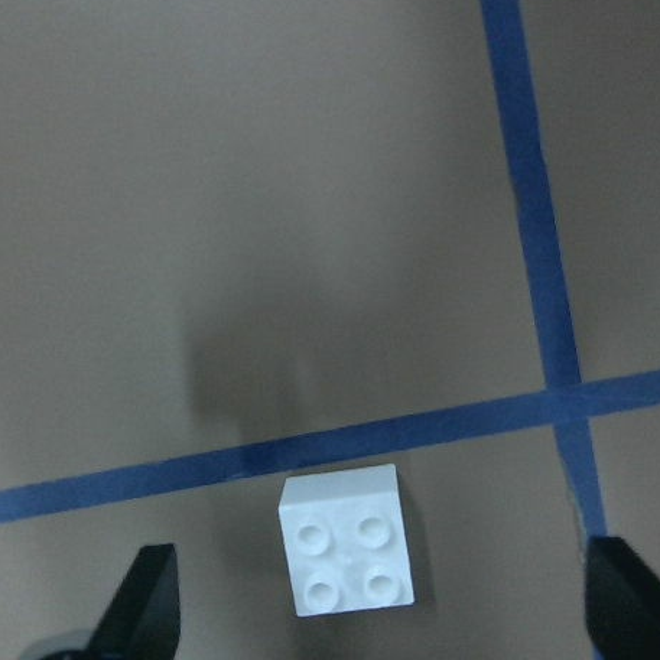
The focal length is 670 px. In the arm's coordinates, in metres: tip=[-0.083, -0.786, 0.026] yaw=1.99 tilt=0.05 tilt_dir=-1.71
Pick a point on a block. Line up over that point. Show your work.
Block: at (341, 522)
Spot straight below the gripper: (375, 536)
Offset right in the image ~ -0.008 m
Offset up in the image ~ 0.004 m
Image right, in the arm's axes = (cos(yaw), sin(yaw)) = (cos(1.99), sin(1.99)) = (-0.407, 0.913)
Image up, in the arm's axes = (-sin(yaw), cos(yaw)) = (-0.913, -0.407)
Move = offset right * image right + offset up * image up = -0.008 * (-0.407, 0.913) + 0.004 * (-0.913, -0.407) = (0.000, -0.009) m
New position = tip + move = (-0.083, -0.786) + (0.000, -0.009) = (-0.083, -0.795) m
Distance to move = sqrt(0.000**2 + (-0.009)**2) = 0.009 m
Already lined up (within 0.02 m)? 0.009 < 0.02, so yes
